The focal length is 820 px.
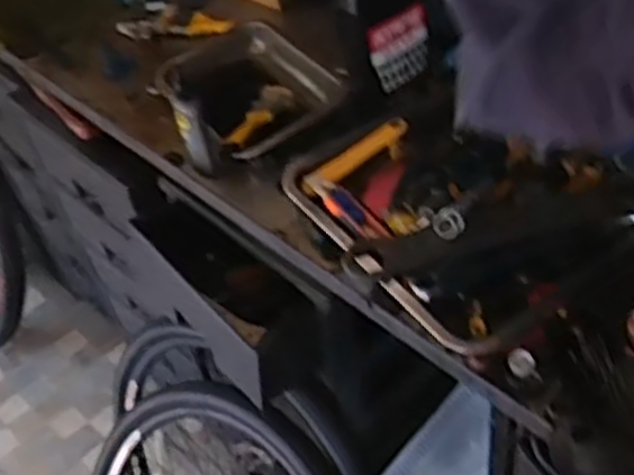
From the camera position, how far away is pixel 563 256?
2.625 feet

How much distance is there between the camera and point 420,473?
4.831ft

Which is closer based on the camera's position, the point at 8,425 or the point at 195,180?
the point at 195,180

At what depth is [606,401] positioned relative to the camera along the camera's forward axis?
2.391ft

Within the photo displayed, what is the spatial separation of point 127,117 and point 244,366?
38.2 centimetres

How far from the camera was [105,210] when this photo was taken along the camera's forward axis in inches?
55.00

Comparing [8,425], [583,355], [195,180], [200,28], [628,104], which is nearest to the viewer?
[628,104]

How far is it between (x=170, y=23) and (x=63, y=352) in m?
1.04

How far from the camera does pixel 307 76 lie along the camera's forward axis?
116.0 centimetres

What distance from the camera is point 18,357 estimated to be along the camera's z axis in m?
2.01

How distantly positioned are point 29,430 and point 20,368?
0.578 feet

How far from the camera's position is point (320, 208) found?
0.81 m

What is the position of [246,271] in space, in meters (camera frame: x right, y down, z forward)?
(-0.098, 0.051, 1.200)

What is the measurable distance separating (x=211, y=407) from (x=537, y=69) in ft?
3.17

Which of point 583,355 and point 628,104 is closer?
point 628,104

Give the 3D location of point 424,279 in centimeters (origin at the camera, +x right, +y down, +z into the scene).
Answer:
(10.0, 3.9, 74.2)

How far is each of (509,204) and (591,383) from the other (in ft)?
0.63

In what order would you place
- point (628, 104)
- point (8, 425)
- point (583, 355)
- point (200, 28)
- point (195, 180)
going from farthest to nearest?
point (8, 425) > point (200, 28) > point (195, 180) > point (583, 355) > point (628, 104)

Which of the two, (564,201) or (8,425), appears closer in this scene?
(564,201)

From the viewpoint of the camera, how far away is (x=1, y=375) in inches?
77.63

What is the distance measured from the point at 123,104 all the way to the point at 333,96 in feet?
0.97

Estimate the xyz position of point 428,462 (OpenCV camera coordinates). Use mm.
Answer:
(207, 413, 1464)

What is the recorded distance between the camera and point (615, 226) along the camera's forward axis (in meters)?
0.78
